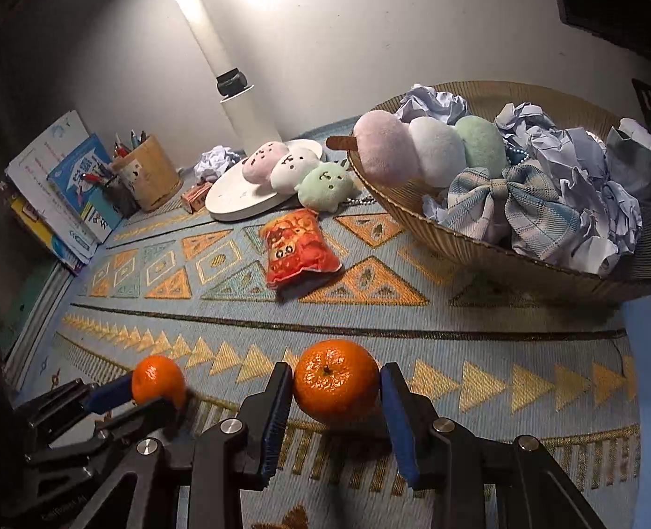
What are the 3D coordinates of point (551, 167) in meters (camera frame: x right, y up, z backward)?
(0.125, 0.059, -0.119)

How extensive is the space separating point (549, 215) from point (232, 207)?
0.925 ft

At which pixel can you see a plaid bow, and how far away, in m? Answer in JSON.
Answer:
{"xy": [511, 199], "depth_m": 0.127}

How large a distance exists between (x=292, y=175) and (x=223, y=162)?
0.603 feet

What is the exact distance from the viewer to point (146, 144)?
39.0 centimetres

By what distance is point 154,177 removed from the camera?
0.421 metres

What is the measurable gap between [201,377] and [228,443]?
132mm

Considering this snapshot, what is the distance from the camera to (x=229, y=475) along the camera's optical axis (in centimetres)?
5.4

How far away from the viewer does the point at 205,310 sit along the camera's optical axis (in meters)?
0.225

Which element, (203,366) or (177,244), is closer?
(203,366)

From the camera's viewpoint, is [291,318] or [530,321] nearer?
[530,321]

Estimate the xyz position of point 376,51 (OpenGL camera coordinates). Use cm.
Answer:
(5.8, 26.1, -27.5)

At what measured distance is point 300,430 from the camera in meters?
0.136

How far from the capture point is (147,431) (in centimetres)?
11.9

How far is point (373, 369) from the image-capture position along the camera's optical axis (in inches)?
4.44

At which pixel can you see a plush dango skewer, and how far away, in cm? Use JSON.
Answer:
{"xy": [428, 146], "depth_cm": 16.6}

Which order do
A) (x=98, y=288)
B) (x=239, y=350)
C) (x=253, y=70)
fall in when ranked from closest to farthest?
(x=239, y=350)
(x=253, y=70)
(x=98, y=288)

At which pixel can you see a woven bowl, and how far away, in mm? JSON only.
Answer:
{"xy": [493, 251], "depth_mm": 88}

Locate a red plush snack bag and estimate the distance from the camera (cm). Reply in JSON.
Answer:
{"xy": [296, 251], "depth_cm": 20.0}

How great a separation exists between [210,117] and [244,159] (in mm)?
108

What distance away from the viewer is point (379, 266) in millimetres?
197
